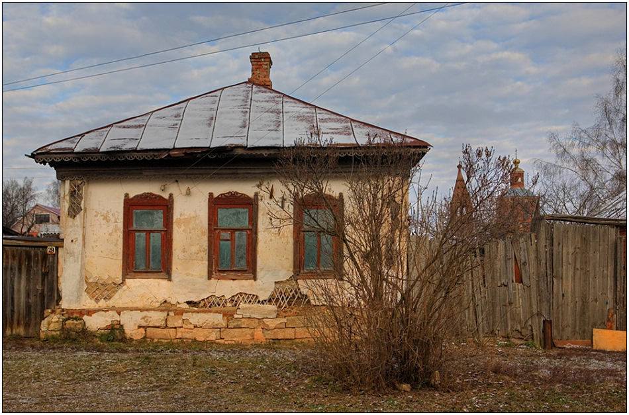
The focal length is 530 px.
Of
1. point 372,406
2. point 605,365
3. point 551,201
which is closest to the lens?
point 372,406

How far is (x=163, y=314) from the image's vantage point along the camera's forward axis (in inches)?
370

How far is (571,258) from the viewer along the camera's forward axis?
8688mm

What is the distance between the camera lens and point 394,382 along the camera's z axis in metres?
5.66

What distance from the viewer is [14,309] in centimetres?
974

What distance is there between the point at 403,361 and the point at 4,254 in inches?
312

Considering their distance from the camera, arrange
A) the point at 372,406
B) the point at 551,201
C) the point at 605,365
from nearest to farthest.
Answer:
the point at 372,406
the point at 605,365
the point at 551,201

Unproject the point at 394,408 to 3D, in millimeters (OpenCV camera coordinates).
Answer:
(778, 1940, 5137)

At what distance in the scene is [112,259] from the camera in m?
9.62

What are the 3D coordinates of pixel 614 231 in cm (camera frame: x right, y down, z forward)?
(484, 38, 855)

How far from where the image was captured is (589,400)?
18.0 ft

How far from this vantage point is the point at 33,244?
9695 mm

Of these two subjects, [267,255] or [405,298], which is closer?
[405,298]

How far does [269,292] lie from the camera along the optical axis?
30.9 ft

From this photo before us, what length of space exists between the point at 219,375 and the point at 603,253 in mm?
6339

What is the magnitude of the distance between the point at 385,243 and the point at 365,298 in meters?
0.62

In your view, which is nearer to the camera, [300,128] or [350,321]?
[350,321]

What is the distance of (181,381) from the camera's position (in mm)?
6445

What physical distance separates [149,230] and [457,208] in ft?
19.8

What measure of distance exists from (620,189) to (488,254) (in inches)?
603

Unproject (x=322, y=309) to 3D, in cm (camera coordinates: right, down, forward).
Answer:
(9, 123, 643)

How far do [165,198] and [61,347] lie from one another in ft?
10.0
